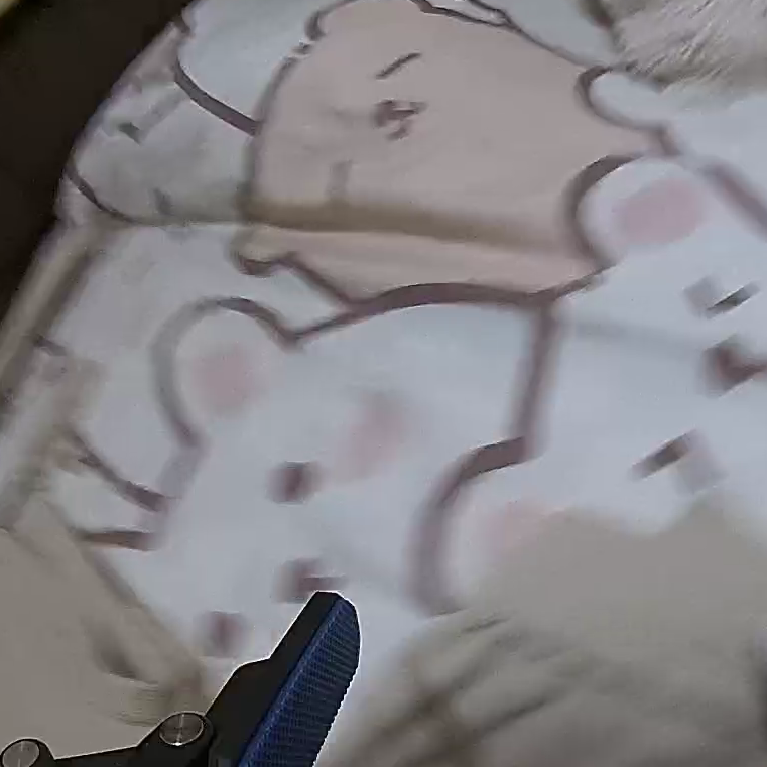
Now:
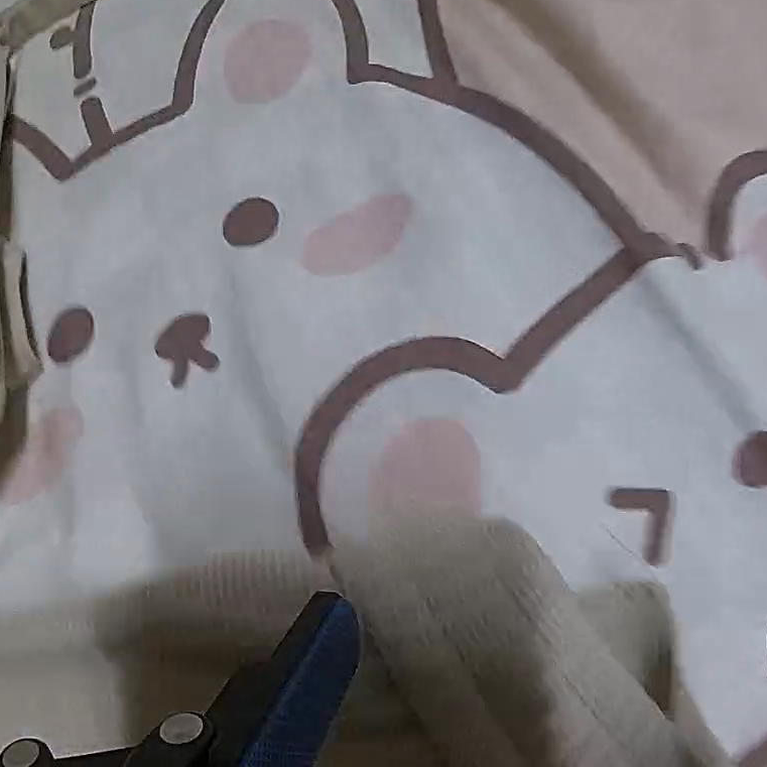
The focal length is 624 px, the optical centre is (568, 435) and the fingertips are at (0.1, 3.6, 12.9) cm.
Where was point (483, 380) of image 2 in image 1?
[506, 462]
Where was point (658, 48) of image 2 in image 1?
[464, 172]
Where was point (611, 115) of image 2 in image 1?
[466, 239]
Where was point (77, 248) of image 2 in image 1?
[191, 580]
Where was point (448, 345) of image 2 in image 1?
[466, 460]
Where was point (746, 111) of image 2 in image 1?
[552, 159]
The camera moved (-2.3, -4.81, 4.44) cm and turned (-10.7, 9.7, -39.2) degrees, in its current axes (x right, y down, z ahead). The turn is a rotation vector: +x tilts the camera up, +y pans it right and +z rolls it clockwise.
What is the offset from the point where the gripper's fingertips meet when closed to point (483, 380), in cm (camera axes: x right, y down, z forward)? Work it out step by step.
Same point in image 1: (506, 462)
Lens distortion: small
Without the rotation = (506, 462) rotated by (10.7, -9.7, 39.2) degrees = (439, 269)
Shift in y = 269 - 380 = -111 px
Pixels from centre = 269 - 435 = -166 px
Depth = (focal length × move down - pixels from centre × move ahead) / shift = (624 × (-4.81) - (-166) × 4.44) / (-111) = (-3001.44 - (-737.04)) / (-111) = -2264.4 / (-111) = 20.4 cm
Right of the camera = (x - centre x) × depth / focal length = (483 - 568) × 20.4 / 624 = -2.8 cm
Down from the camera = (y - centre y) × depth / focal length = (380 - 435) × 20.4 / 624 = -1.8 cm
Offset = (right, down, depth) - fingertips = (-2.8, -1.8, 20.4) - (0.1, 3.6, 12.9) = (-2.9, -5.4, 7.5) cm
Would closing now pinch that exact spot? no
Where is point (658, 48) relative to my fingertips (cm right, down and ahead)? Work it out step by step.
Same point in image 1: (464, 172)
Lens distortion: too large to triangulate
Depth ≈ 25.0 cm
Right of the camera ≈ 4.2 cm
Down from the camera ≈ -18.2 cm
Offset = (right, down, depth) - fingertips = (4.2, -18.2, 25.0) - (0.1, 3.6, 12.9) = (4.1, -21.8, 12.1) cm
Would closing now pinch that exact spot? no
